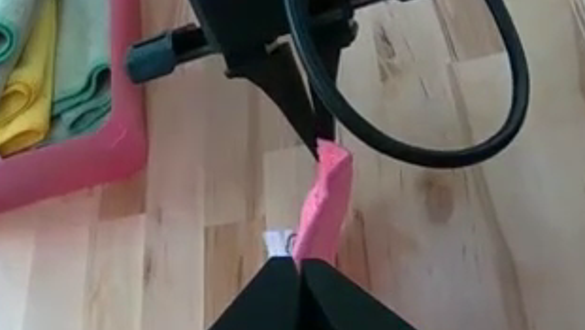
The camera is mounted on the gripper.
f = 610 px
[INFO] measured distance the surface at (582, 44) to the surface at (165, 121) (centimetres): 29.2
[INFO] the surface at (31, 134) camera distance (centimetres): 43.2
[INFO] the surface at (489, 263) depth value (centimetres): 35.4
[INFO] the surface at (472, 327) range from camera (centimetres): 33.9
[INFO] the surface at (165, 121) depth (centimetres): 46.3
[INFO] the surface at (540, 63) z-depth (centimetres): 40.7
[INFO] lens-to-surface at (582, 44) distance (centimetres): 40.6
